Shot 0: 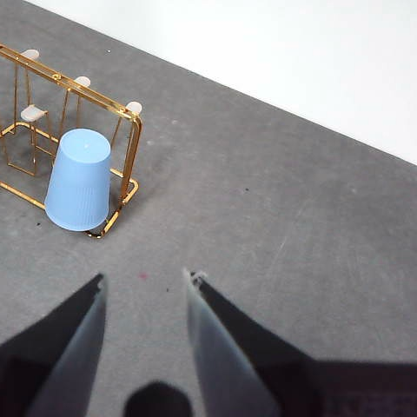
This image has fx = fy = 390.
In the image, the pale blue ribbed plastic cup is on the left.
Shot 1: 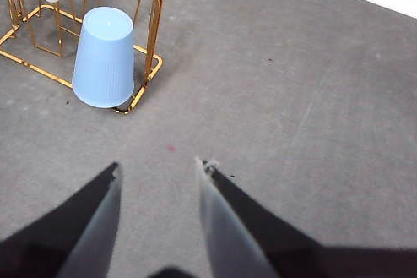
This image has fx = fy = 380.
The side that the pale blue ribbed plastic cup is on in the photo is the left.
